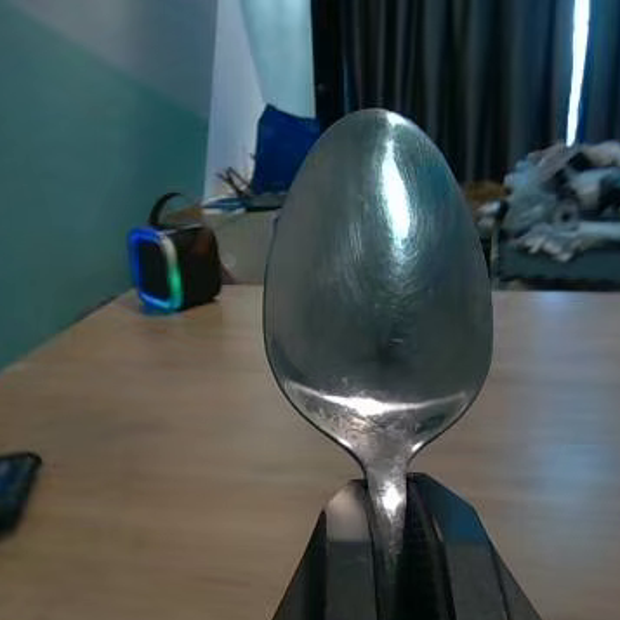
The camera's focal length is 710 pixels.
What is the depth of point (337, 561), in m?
0.080
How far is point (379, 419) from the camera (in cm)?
12.2
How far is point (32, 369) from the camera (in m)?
0.589
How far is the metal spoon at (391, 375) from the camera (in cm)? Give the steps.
Actual size ≈ 3.9 cm
Endpoints: (275, 375), (485, 375)
Size in pixels = 485 - 275 = 210 px
Depth = focal length * actual size / size in pixels = 710 * 3.9 / 210 = 13.2 cm
